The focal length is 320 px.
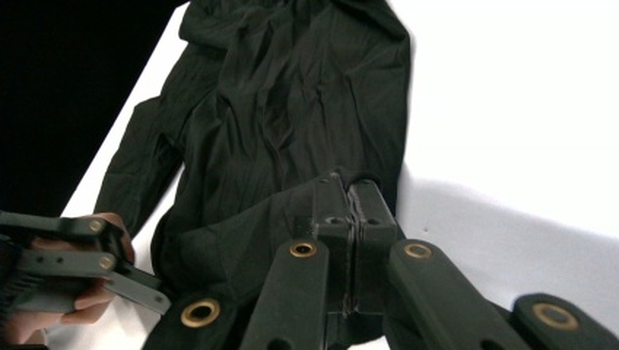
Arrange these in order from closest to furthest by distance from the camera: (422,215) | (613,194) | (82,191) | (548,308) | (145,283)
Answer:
1. (548,308)
2. (613,194)
3. (422,215)
4. (145,283)
5. (82,191)

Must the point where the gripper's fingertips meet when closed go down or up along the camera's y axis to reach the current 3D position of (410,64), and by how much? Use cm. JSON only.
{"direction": "up", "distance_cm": 6.2}

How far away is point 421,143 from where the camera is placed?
13.6cm

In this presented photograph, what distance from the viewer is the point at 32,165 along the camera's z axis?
54.1 centimetres

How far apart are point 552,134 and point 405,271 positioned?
8.1cm

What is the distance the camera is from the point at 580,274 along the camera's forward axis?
3.42 inches

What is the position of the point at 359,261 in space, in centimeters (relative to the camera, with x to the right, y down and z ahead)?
(1.3, 2.2, 8.0)

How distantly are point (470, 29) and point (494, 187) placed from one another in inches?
3.00

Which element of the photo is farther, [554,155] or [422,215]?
[422,215]

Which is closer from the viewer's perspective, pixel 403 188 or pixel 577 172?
pixel 577 172

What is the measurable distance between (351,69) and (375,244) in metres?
0.14

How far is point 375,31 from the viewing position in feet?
0.61

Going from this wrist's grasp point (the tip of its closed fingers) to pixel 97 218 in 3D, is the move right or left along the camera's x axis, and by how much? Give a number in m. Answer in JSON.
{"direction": "left", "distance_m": 0.133}

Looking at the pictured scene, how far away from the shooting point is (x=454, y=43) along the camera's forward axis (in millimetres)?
144

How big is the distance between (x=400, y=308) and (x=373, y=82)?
13.0 cm

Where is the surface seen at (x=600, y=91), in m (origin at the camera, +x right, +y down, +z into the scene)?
(0.092, -0.026, 0.100)

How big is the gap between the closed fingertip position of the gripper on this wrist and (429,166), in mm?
45

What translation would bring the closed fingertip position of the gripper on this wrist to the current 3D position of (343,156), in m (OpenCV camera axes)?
(0.009, -0.016, 0.052)

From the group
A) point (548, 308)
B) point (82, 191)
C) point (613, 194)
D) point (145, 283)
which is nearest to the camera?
point (548, 308)

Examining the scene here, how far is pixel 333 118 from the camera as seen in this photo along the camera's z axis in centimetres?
17.9

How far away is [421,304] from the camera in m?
0.05

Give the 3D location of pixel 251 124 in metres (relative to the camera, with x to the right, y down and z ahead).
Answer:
(-0.041, -0.036, 0.231)

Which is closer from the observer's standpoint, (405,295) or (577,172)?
(405,295)

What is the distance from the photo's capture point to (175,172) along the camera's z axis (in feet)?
0.98

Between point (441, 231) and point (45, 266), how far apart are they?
192 millimetres

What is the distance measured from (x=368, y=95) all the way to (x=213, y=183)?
0.441 feet

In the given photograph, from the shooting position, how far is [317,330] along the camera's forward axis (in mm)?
49
